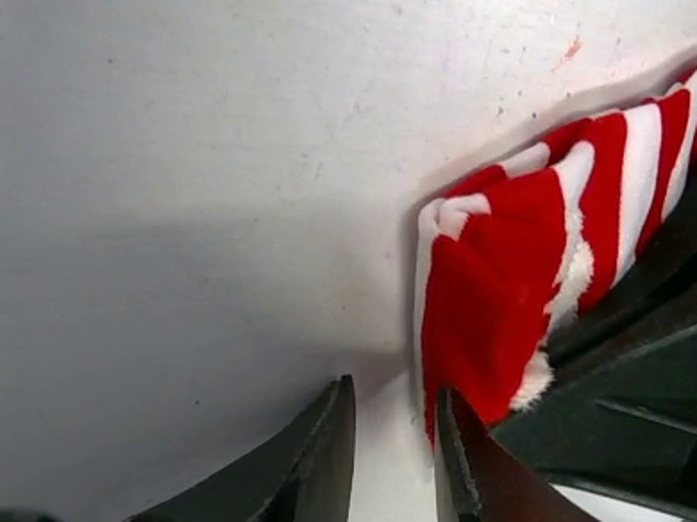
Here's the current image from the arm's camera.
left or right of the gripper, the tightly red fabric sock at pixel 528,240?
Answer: That's right.
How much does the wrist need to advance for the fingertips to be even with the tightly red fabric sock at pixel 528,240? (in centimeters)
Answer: 2.9 centimeters from the fingertips.
